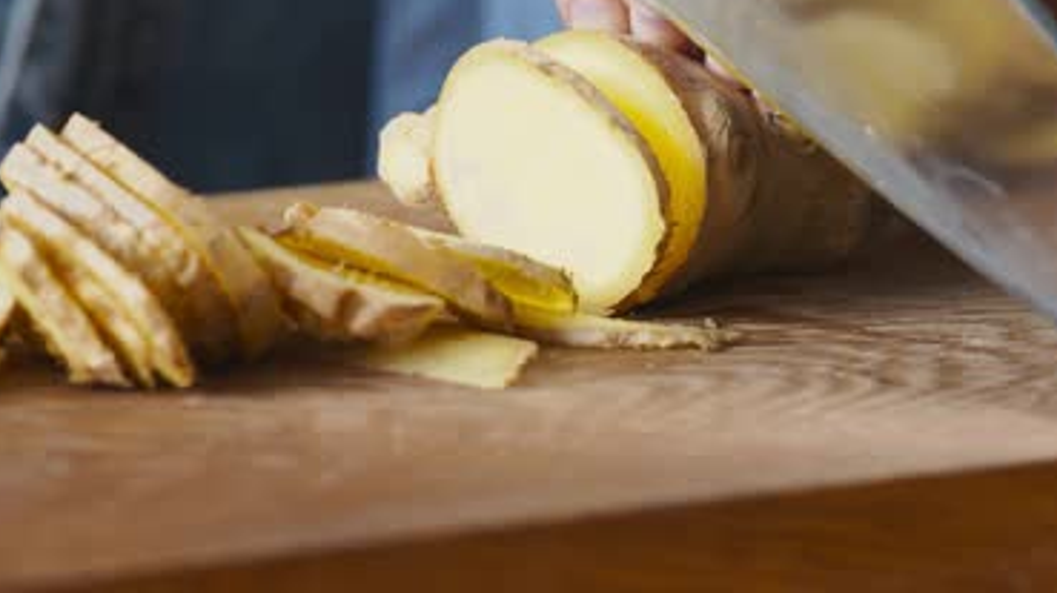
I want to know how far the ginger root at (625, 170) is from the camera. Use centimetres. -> 48.8 centimeters
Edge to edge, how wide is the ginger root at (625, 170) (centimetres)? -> 4.3 centimeters
